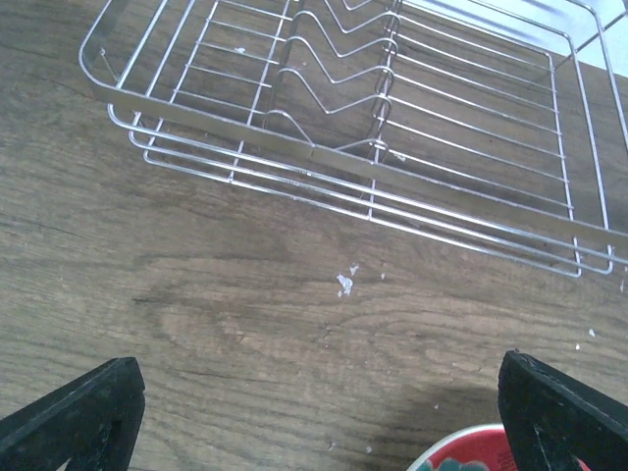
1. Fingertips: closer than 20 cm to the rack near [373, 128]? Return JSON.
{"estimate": false}
